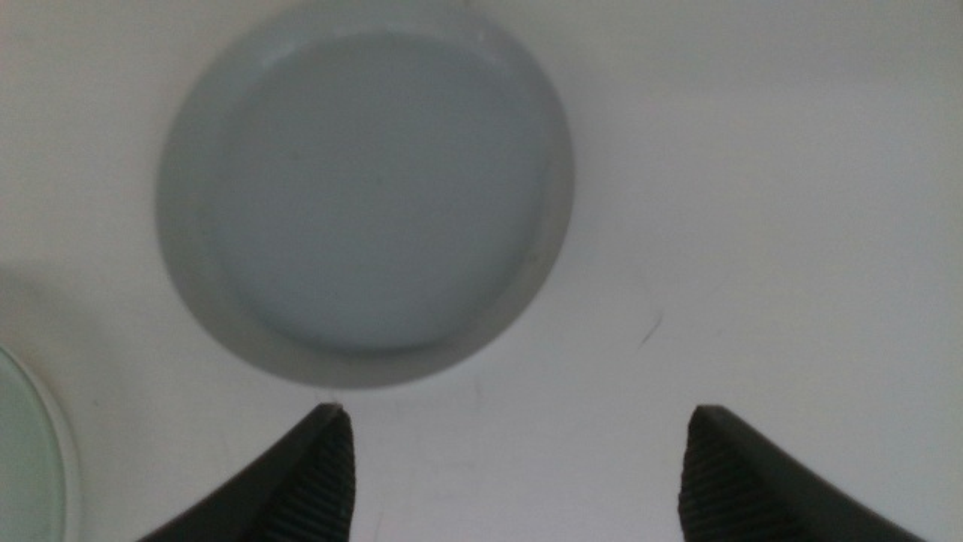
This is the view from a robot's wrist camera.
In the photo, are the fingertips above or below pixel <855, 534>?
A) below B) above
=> B
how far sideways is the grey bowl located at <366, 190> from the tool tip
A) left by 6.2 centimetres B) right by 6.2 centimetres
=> A
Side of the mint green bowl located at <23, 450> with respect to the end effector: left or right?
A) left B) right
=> A
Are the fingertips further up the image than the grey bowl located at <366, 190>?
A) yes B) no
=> B
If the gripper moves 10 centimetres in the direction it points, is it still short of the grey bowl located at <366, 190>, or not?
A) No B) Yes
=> B
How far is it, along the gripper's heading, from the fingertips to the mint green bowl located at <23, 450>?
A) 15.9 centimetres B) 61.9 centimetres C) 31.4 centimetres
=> A
